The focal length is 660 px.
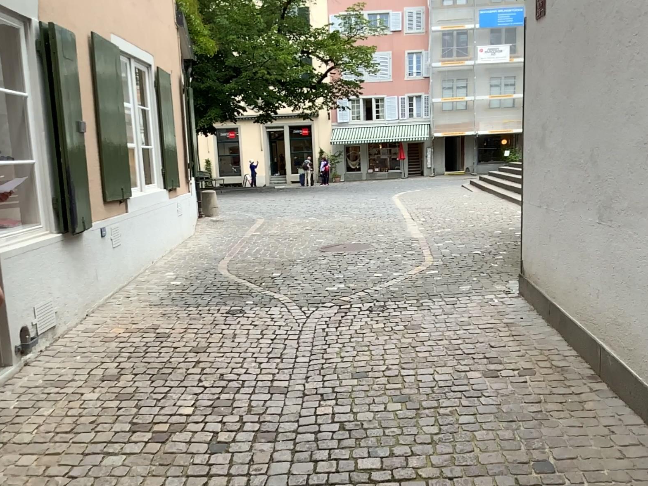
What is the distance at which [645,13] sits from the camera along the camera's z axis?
288cm

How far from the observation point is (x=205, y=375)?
13.3ft

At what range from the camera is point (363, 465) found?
284 cm

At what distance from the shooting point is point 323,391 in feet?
12.2

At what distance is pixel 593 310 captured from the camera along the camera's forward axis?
3.57 m

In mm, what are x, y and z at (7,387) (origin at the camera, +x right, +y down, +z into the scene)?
(-1838, 843, 3842)

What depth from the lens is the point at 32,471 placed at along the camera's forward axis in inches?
114

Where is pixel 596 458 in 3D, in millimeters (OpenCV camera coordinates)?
(1142, 907, 2720)

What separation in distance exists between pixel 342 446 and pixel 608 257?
164 centimetres

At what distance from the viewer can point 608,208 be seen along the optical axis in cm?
330

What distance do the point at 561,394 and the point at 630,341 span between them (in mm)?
490

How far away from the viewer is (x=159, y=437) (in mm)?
3213

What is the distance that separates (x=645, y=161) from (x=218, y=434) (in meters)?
2.36

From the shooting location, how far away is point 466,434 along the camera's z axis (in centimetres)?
304

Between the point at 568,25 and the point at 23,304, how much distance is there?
3873 millimetres

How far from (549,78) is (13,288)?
380 cm

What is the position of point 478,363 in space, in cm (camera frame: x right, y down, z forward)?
(93, 73, 394)
